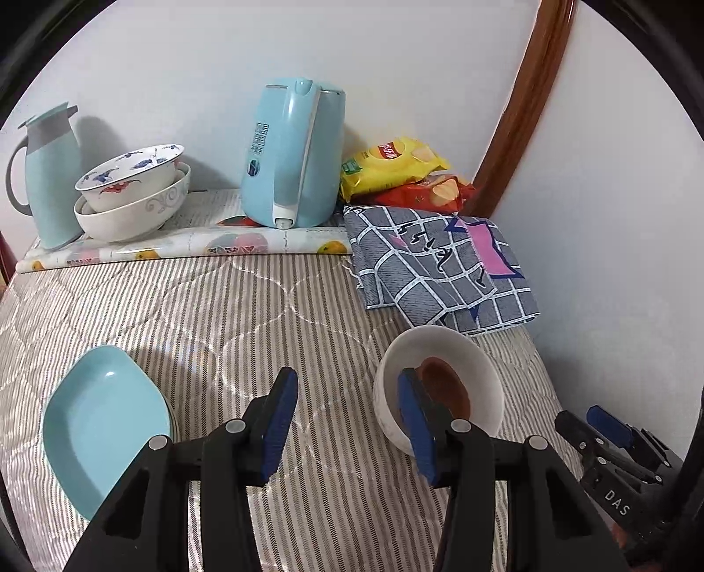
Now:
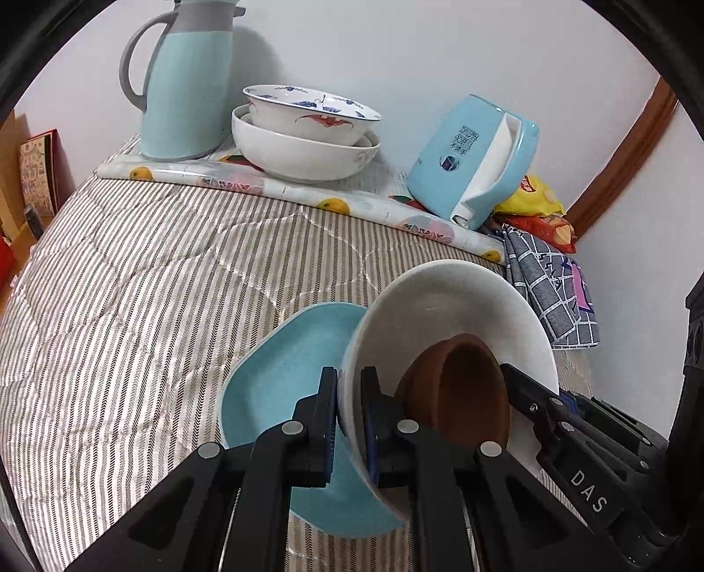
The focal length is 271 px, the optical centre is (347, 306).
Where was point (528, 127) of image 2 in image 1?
[295, 87]
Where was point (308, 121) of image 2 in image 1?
[106, 194]
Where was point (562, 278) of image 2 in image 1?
[452, 246]
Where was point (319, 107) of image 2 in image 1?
[154, 161]
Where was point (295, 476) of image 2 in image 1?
on the gripper
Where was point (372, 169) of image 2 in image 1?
[214, 199]
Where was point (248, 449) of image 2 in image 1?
on the gripper
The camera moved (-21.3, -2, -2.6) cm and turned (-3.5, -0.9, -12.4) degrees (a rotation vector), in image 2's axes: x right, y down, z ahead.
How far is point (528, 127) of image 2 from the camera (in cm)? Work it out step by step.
In image 1: (295, 87)
Lens distortion: too large to triangulate
Estimated depth: about 21.3 cm
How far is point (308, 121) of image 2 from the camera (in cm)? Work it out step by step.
In image 1: (106, 194)
Lens distortion: too large to triangulate
Estimated depth: about 22.5 cm
